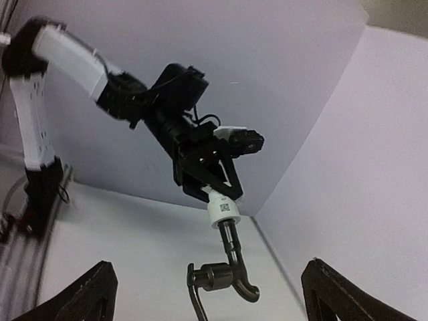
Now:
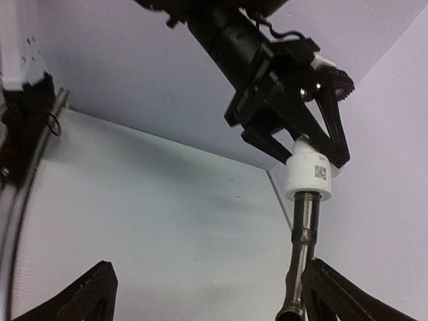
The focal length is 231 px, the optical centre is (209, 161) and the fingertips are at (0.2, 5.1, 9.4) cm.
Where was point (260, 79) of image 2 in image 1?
[179, 156]
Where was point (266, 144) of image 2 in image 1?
[197, 195]
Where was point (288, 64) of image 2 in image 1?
[192, 144]
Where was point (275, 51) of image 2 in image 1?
[179, 139]
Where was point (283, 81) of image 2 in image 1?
[188, 156]
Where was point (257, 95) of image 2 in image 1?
[179, 166]
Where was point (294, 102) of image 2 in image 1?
[198, 166]
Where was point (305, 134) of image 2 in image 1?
[210, 186]
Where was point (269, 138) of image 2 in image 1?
[199, 191]
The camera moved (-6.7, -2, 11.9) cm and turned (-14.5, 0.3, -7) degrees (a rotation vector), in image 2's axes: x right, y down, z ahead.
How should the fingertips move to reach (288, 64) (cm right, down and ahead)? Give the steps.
In image 1: (192, 144)
Lens distortion: too large to triangulate
Estimated depth ~ 16.2 cm
Right of the camera ~ 6.2 cm
Down from the camera ~ -7.5 cm
From the fingertips = (right, down, depth) - fingertips = (6.2, -7.5, 16.2) - (0.2, 5.1, 9.4) = (6.0, -12.6, 6.8) cm
Between the fingers? no
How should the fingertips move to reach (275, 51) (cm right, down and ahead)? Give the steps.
In image 1: (179, 139)
Lens distortion: too large to triangulate
Estimated depth ~ 15.4 cm
Right of the camera ~ 4.9 cm
Down from the camera ~ -8.1 cm
From the fingertips = (right, down, depth) - fingertips = (4.9, -8.1, 15.4) - (0.2, 5.1, 9.4) = (4.7, -13.2, 6.0) cm
Between the fingers? no
